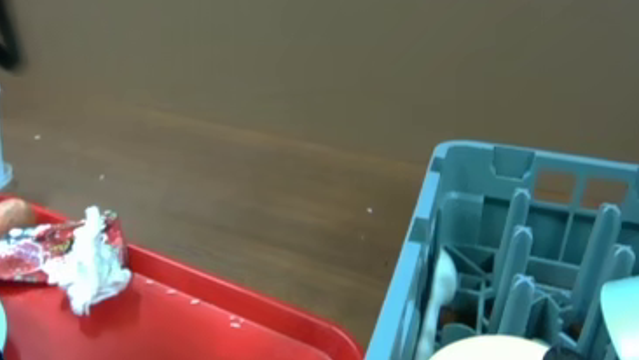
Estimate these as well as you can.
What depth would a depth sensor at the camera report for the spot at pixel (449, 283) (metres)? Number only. 0.39
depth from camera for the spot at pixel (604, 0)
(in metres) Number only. 0.52
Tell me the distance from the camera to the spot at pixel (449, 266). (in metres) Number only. 0.40
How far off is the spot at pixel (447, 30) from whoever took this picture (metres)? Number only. 0.58
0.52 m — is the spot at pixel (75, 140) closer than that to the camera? Nope
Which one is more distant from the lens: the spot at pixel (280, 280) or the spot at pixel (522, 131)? spot at pixel (522, 131)
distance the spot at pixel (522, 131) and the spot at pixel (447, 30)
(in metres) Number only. 0.13
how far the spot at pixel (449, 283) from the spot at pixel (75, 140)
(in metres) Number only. 0.48
